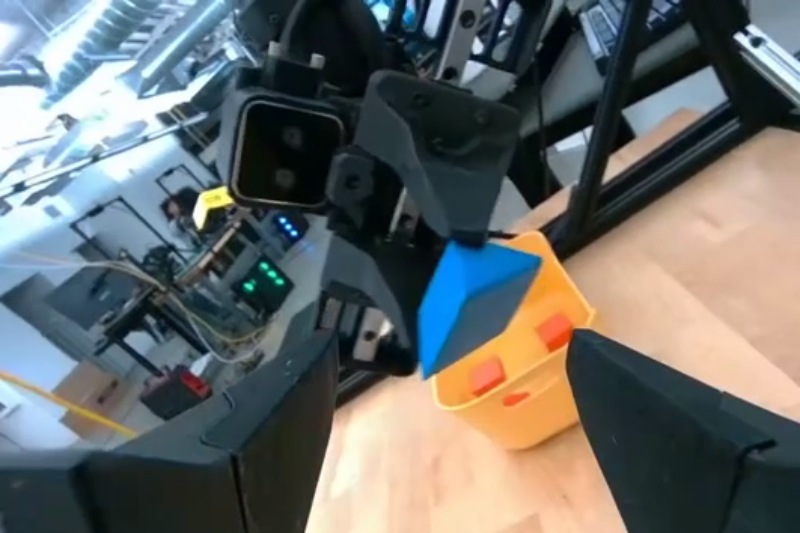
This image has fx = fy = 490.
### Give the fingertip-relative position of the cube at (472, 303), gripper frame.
right: 0.6 cm; up: 0.7 cm; forward: 1.6 cm

